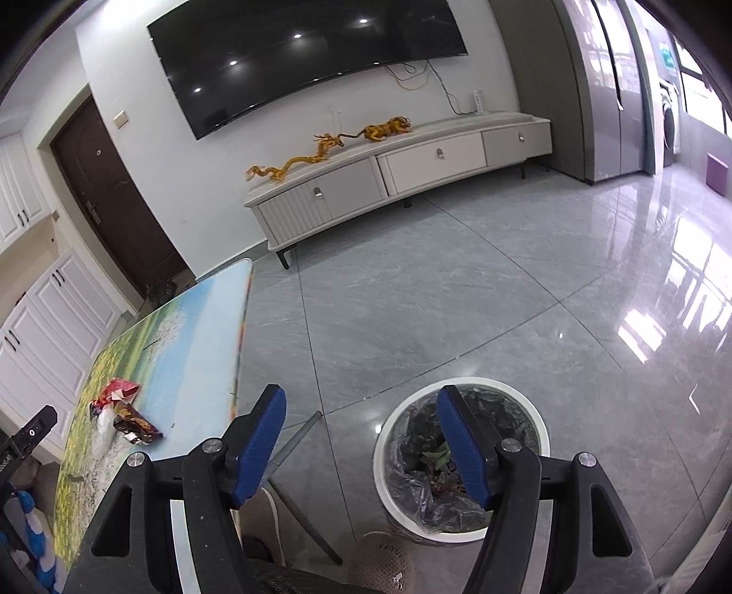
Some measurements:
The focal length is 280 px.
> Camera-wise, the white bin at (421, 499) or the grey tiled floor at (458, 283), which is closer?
It's the white bin.
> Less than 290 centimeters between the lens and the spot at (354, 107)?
Yes.
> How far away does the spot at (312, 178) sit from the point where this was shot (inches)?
The spot at (312, 178) sits about 44.7 inches away.
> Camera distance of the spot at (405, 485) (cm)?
The camera is 32.0 centimeters from the spot at (405, 485).
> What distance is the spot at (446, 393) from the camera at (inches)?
About 4.3 inches.
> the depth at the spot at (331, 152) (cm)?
I'd say 125.2 centimeters.
